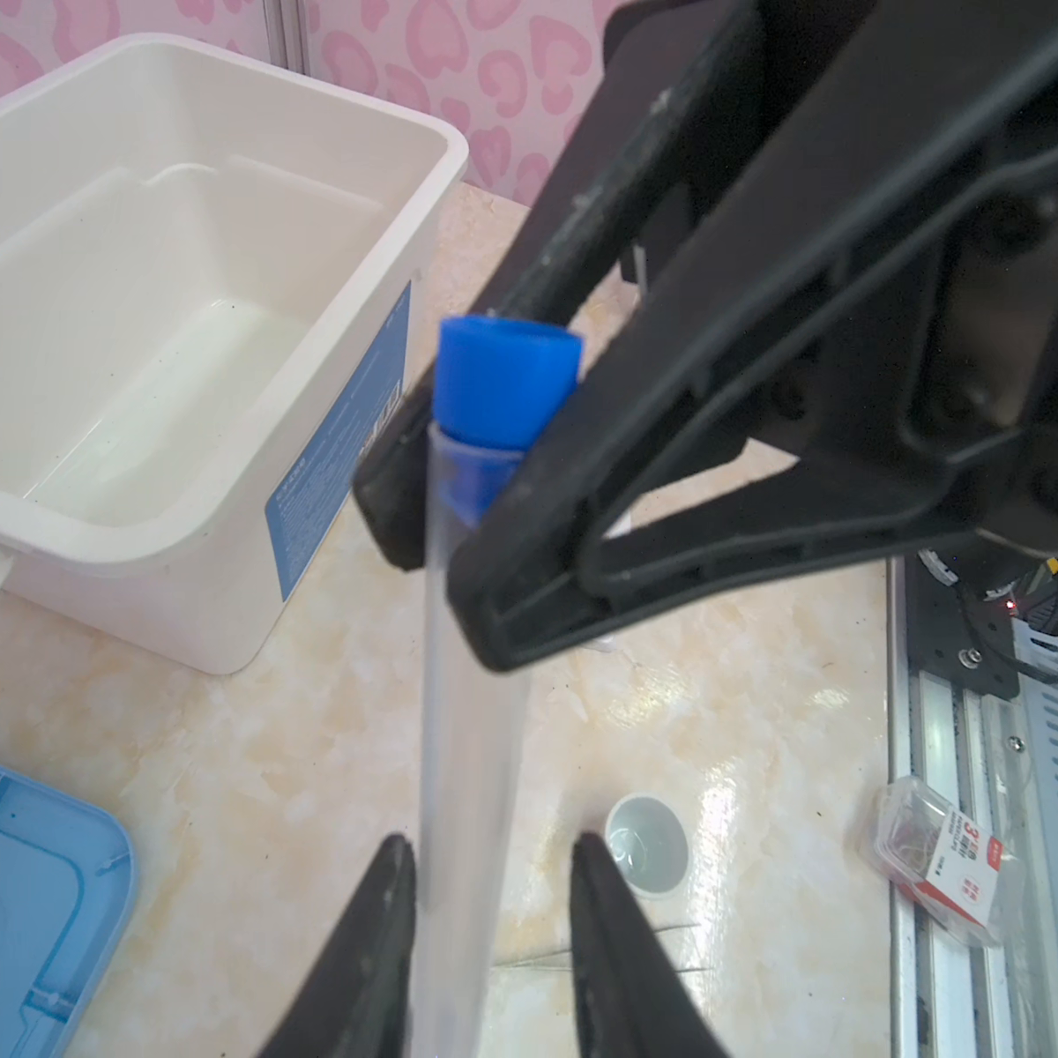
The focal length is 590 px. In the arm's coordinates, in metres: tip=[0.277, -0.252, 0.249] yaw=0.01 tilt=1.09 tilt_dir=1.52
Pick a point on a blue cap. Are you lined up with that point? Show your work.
Blue cap: pixel (507, 365)
Spot straight below the gripper: (482, 869)
Offset right in the picture ≈ -0.006 m, ignoring height (the point only appears right of the landing spot because of the viewpoint)
Offset up in the picture ≈ 0.034 m
Picture right, in the arm's axes = (cos(yaw), sin(yaw)) = (cos(0.01), sin(0.01)) = (1.000, 0.010)
Picture up, in the arm's axes = (-sin(yaw), cos(yaw)) = (-0.010, 1.000)
Move = offset right · picture right + offset up · picture up = -0.006 · (1.000, 0.010) + 0.034 · (-0.010, 1.000) = (-0.006, 0.034) m
Goal = tip + move = (0.277, -0.252) + (-0.006, 0.034) = (0.271, -0.218) m
Length of the move = √((-0.006)² + 0.034²) = 0.035 m
Lined up (within 0.02 m)? 0.035 ≥ 0.02, so no
